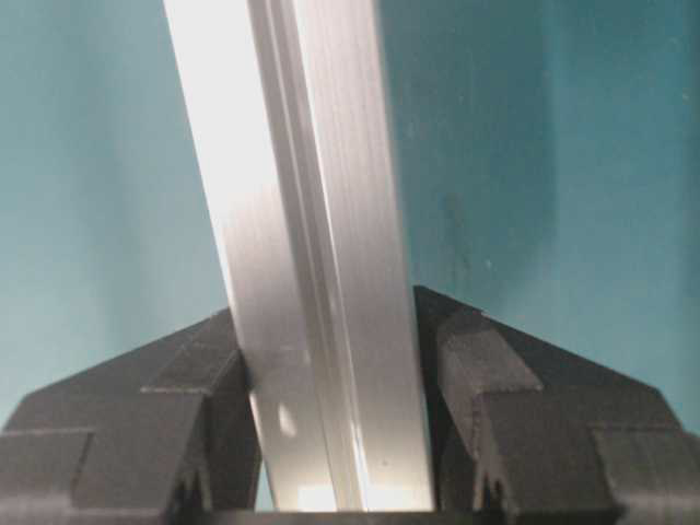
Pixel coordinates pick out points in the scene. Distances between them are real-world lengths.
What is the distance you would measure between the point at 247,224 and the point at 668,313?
208mm

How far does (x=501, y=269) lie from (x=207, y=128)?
17.4 cm

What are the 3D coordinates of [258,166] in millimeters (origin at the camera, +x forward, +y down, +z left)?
(111, -16, 14)

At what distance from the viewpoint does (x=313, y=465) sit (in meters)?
0.127

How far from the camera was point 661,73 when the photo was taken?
0.234m

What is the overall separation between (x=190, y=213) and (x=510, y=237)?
11.8cm

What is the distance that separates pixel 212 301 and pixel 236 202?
0.553ft

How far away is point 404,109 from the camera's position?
24.2 cm

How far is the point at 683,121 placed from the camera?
0.239 metres

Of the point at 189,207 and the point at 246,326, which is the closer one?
the point at 246,326

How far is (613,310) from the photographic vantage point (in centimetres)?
26.8

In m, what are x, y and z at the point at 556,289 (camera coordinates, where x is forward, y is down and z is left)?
(0.266, 0.006, -0.079)

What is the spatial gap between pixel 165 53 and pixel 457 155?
0.105 metres

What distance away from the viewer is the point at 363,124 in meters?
0.109

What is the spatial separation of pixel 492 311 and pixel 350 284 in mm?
162

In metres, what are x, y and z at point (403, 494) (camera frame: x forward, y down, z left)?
(0.128, 0.040, -0.010)

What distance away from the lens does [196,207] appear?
0.262 m

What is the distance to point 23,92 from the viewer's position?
24.5cm

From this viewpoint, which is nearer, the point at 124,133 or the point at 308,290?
the point at 308,290

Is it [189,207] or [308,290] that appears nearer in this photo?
[308,290]

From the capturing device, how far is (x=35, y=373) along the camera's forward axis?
289 millimetres
